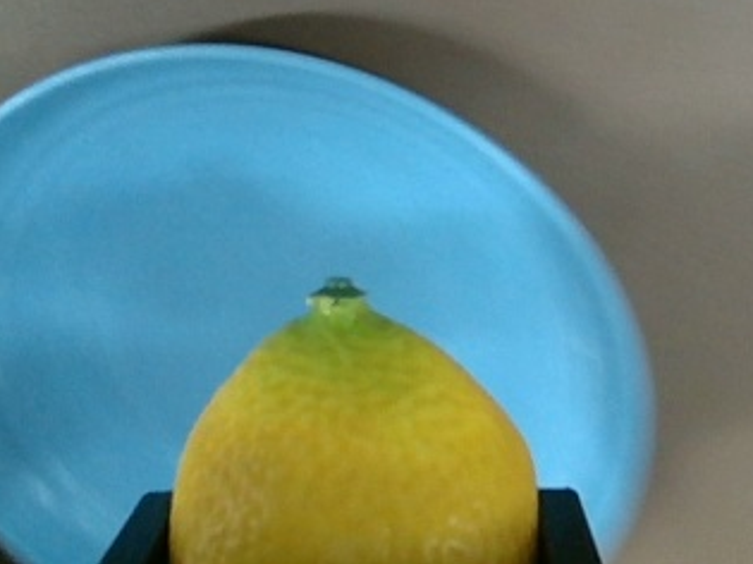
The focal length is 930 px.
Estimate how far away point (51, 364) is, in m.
0.276
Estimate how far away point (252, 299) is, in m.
0.260
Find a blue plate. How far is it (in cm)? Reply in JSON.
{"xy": [154, 206], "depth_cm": 25.2}
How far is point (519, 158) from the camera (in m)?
0.236
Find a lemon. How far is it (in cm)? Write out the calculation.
Location: (354, 500)
Edge pixels: (173, 518), (536, 518)
Size in pixels = 536 - 173 = 363 px
Actual size ≈ 5.3 cm
Distance = focal length · actual size / size in pixels = 930 · 5.3 / 363 = 13.6 cm
